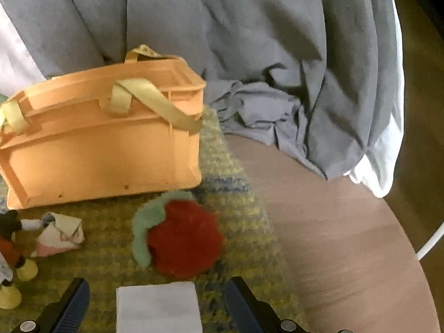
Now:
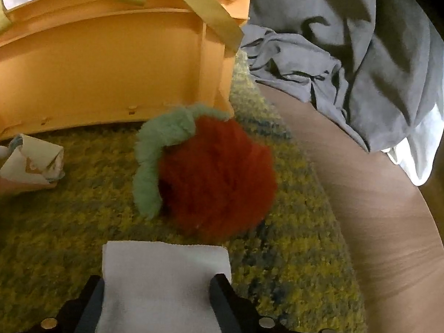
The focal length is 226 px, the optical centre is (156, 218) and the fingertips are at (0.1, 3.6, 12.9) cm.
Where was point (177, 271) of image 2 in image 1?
[163, 300]
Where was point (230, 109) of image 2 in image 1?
[197, 177]
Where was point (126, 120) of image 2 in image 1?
[123, 194]
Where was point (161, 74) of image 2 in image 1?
[145, 159]
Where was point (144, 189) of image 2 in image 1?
[139, 251]
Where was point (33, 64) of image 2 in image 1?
[48, 153]
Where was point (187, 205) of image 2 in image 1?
[165, 260]
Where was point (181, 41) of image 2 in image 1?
[156, 133]
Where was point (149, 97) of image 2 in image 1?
[138, 176]
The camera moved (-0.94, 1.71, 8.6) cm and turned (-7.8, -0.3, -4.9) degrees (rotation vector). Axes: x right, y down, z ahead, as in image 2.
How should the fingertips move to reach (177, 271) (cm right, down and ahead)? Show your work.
Same point in image 1: (163, 300)
Lens distortion: small
Without the rotation = (163, 300) rotated by (7.8, 0.3, 4.9) degrees = (158, 267)
Shift in x = 158 − 177 = -19 px
Pixels from centre = 158 − 156 = 2 px
Depth = (focal length × move right − pixels from centre × move ahead) / shift = (226 × (-0.94) − 2 × 8.6) / (-19) = (-212.44 − 17.2) / (-19) = -229.64 / (-19) = 12.1 cm
Right of the camera = (x − centre x) × depth / focal length = (177 − 156) × 12.1 / 226 = 1.1 cm
Down from the camera = (y − centre y) × depth / focal length = (271 − 218) × 12.1 / 226 = 2.8 cm
Offset = (right, down, depth) − fingertips = (1.1, 2.8, 12.1) − (0.1, 3.6, 12.9) = (1.0, -0.8, -0.8) cm
Would closing now pinch that exact spot? yes
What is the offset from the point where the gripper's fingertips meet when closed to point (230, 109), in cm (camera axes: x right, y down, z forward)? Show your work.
Same point in image 1: (197, 177)
Lens distortion: too large to triangulate
Estimated depth ≈ 19.1 cm
Right of the camera ≈ 7.0 cm
Down from the camera ≈ -10.5 cm
Offset = (right, down, depth) − fingertips = (7.0, -10.5, 19.1) − (0.1, 3.6, 12.9) = (6.9, -14.1, 6.2) cm
Would closing now pinch that exact spot? no
